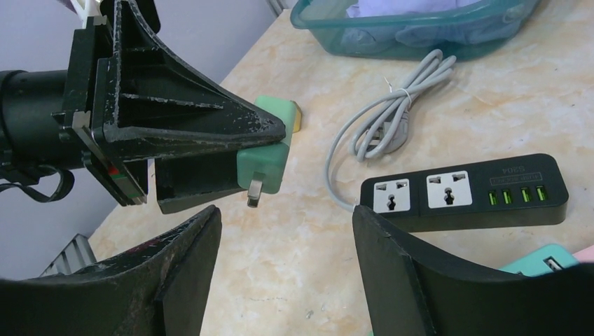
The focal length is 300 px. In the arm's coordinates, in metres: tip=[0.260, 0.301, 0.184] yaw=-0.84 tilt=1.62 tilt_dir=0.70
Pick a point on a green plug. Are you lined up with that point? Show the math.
Green plug: at (260, 160)
Going straight down, the gripper lands at: (387, 313)
Offset right in the image ≈ -0.009 m
Offset up in the image ≈ 0.026 m
Image right, in the arm's axes = (cos(yaw), sin(yaw)) = (cos(-0.84), sin(-0.84)) = (0.667, -0.745)
Image up, in the arm's axes = (-sin(yaw), cos(yaw)) = (0.745, 0.667)
Move = offset right × image right + offset up × image up = -0.009 × (0.667, -0.745) + 0.026 × (0.745, 0.667) = (0.013, 0.024) m
Target = tip + move = (0.260, 0.301) + (0.013, 0.024) = (0.273, 0.325) m
Distance to move = √(0.013² + 0.024²) = 0.027 m
Lined up (within 0.02 m)? 0.027 ≥ 0.02, so no
